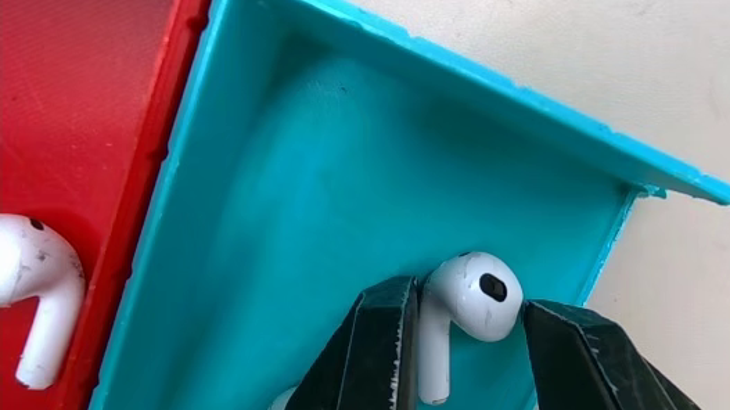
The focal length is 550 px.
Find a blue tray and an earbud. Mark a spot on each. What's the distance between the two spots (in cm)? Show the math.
Blue tray: at (346, 155), depth ≈ 9.4 cm
Earbud: at (42, 266), depth ≈ 8.5 cm
Difference across the image ≈ 5.0 cm
Depth difference = 9.4 - 8.5 = 0.9 cm
Distance = sqrt(difference across the image^2 + depth difference^2) = sqrt(5.0^2 + 0.9^2) = 5.1 cm
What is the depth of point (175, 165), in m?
0.07
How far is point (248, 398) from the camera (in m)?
0.10
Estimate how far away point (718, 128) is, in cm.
10.2
